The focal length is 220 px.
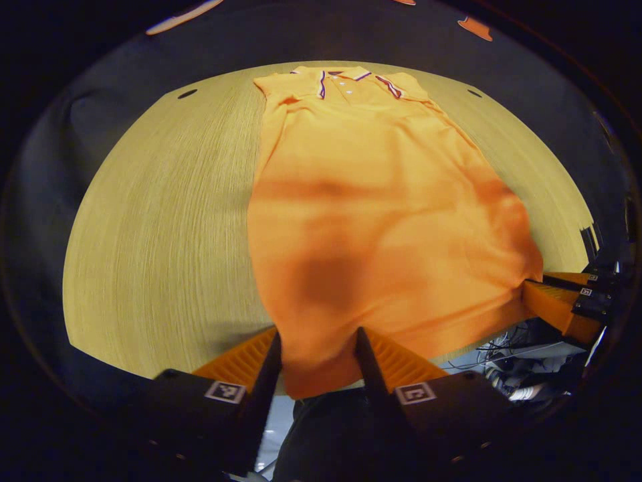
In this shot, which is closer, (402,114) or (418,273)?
(418,273)

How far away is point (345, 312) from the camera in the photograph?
0.144 m

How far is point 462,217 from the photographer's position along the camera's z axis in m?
0.177

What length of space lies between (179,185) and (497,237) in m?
0.349

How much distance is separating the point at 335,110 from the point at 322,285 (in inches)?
9.87

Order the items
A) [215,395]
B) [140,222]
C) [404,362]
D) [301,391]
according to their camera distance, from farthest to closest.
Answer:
[140,222], [301,391], [404,362], [215,395]

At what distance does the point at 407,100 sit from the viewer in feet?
0.888

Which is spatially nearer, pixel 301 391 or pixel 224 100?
pixel 301 391

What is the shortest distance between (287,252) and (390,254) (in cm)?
8.1

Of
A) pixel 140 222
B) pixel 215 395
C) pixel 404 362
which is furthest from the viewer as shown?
pixel 140 222

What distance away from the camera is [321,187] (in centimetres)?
18.4

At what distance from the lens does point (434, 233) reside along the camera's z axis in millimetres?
170

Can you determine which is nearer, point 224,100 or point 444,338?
point 444,338

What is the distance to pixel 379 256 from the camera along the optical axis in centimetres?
16.1

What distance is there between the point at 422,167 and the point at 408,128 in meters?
0.075

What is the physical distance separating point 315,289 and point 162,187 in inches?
8.57

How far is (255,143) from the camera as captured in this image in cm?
21.4

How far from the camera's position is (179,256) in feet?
0.524

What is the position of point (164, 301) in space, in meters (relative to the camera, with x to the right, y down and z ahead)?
(-0.137, 0.059, 0.143)

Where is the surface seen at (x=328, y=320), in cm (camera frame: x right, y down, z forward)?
(0.5, 6.3, 14.1)

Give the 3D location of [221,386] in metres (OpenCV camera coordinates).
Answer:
(-0.040, 0.066, 0.060)

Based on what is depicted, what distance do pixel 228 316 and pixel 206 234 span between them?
0.082 meters

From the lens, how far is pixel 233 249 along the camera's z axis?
0.164m
